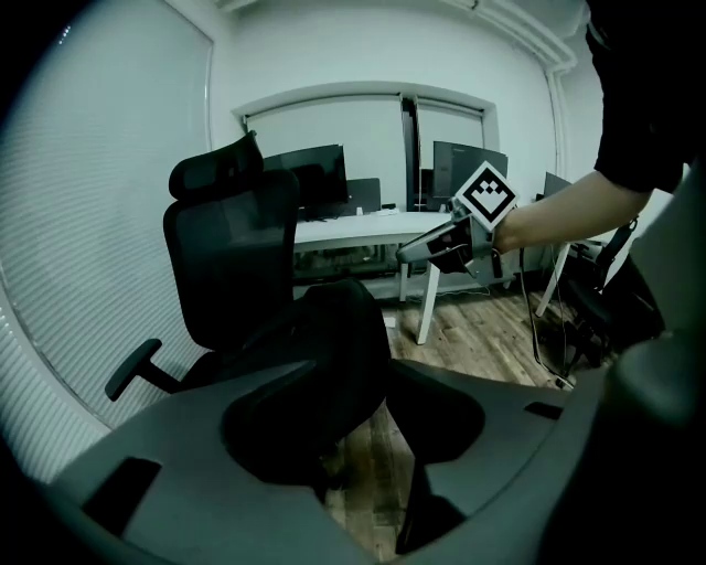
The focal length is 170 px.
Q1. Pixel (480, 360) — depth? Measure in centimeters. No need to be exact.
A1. About 93 cm

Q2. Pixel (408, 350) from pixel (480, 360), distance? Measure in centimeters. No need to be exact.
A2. About 53 cm

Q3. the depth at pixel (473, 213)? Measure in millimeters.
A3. About 178 mm

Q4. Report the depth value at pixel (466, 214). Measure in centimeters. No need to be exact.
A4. About 20 cm

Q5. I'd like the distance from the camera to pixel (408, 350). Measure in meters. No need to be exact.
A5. About 1.14 m

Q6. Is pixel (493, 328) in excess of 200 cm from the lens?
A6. No

